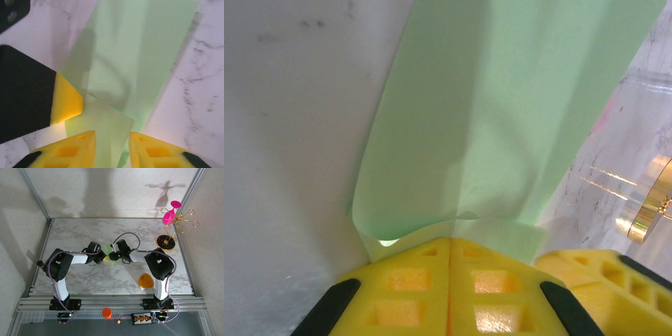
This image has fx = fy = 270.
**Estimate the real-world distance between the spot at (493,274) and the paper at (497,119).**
~4 cm.

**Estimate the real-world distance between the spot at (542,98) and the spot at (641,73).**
~10 cm.

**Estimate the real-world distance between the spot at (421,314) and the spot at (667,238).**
~70 cm.

